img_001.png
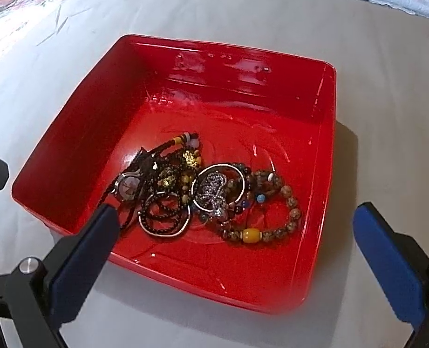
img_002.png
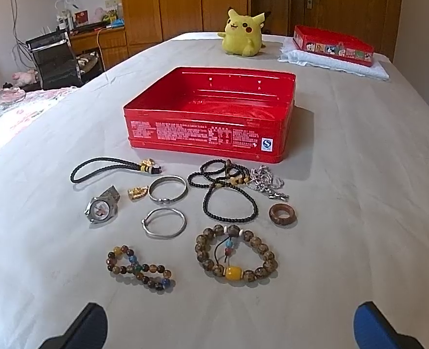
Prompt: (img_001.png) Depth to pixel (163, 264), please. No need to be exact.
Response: ~0.24 m

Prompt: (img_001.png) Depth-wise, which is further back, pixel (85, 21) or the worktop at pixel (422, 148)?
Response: pixel (85, 21)

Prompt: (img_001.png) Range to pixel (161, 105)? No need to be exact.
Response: ~0.33 m

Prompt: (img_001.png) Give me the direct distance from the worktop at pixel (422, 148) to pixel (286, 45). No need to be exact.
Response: ~0.24 m

